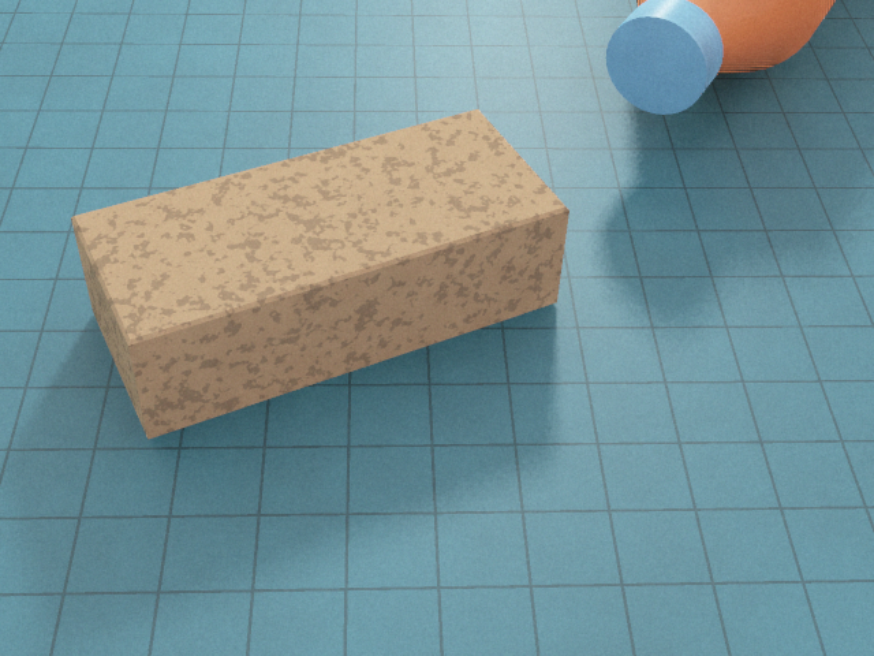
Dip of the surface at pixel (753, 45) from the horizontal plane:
80°
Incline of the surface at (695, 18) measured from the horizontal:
26°
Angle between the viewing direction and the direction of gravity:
46°
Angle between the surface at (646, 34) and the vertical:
0°
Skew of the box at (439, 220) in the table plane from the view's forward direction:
62°
